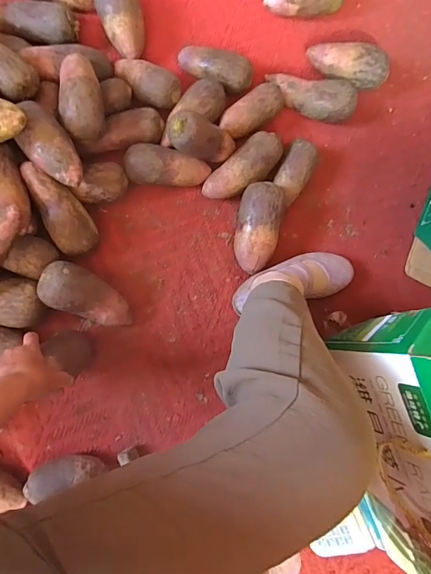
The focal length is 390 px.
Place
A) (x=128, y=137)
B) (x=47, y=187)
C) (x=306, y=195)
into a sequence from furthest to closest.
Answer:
(x=306, y=195) > (x=128, y=137) > (x=47, y=187)

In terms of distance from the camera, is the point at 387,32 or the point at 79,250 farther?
the point at 387,32

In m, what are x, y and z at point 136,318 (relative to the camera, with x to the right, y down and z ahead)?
(-0.148, 0.057, 0.721)

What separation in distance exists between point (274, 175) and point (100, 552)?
64.5 centimetres

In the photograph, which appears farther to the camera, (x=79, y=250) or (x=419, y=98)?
(x=419, y=98)

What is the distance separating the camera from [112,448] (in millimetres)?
688

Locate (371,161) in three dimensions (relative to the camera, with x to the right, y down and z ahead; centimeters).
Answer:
(32.3, -26.2, 82.5)

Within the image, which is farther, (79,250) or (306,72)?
(306,72)

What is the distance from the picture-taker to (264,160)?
0.723m

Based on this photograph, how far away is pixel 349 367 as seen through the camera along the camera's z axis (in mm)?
541

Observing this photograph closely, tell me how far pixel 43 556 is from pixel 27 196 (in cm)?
50.2

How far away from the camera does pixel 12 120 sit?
21.11 inches

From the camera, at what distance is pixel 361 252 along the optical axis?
807 millimetres

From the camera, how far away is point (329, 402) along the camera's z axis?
33.7 cm

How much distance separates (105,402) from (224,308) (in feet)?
0.908

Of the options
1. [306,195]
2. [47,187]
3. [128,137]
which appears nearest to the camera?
[47,187]

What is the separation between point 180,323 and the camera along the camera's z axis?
0.735 metres

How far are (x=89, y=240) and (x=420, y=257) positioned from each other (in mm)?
656

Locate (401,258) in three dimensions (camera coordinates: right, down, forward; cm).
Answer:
(37.4, -6.1, 81.9)

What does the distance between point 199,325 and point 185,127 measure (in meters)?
0.355

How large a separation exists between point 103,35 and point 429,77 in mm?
694

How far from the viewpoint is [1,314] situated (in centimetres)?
61.3

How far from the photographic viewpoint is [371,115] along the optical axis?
83.6 centimetres
